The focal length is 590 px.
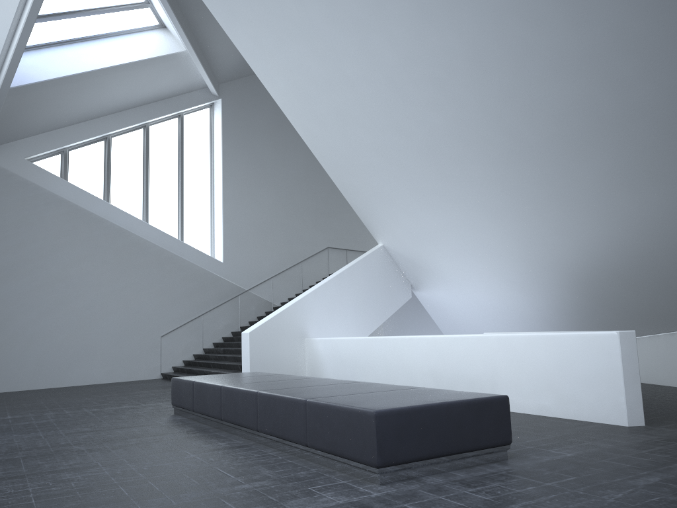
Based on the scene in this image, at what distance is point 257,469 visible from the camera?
17.1 ft

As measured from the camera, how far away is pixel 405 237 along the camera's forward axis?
614 inches

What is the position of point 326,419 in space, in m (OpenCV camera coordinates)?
(-0.10, 1.46, 5.20)

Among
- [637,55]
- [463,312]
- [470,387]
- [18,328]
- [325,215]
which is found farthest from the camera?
[325,215]

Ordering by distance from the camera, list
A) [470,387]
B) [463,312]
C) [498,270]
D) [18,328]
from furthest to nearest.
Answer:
[463,312]
[18,328]
[498,270]
[470,387]

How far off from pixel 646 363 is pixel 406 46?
25.3 feet

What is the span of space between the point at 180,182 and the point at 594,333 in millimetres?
15539

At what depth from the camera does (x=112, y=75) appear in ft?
53.1

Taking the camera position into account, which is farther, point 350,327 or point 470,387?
point 350,327

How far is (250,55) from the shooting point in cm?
1299

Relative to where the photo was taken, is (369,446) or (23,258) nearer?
(369,446)

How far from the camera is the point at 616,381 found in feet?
22.6

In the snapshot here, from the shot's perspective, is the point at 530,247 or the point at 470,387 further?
the point at 530,247

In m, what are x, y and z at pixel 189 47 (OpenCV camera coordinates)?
(-4.35, -6.03, 17.11)

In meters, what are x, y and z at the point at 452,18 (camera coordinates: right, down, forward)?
(1.58, -3.25, 8.10)

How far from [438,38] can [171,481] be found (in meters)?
6.90

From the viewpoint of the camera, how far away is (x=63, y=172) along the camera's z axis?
1693 cm

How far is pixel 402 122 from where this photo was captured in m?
11.1

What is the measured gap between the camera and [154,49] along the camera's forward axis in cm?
1708

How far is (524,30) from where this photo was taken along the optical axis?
7439 mm

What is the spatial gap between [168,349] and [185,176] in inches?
232

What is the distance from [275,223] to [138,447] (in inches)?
623

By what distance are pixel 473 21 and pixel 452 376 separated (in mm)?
5262
